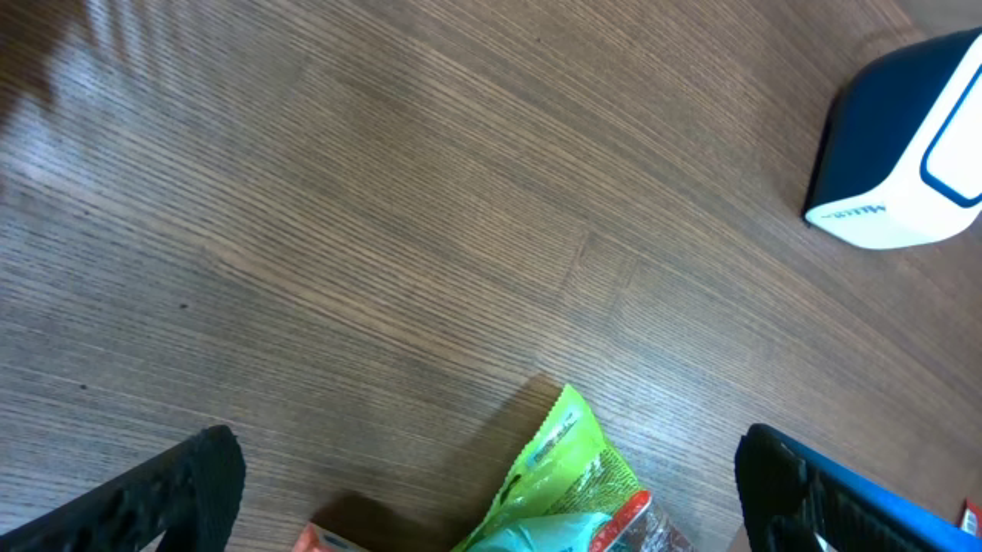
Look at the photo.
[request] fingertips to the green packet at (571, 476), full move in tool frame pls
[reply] right: 0.042 m, down: 0.136 m, forward: 0.117 m
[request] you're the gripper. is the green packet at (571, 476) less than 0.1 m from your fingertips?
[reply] no
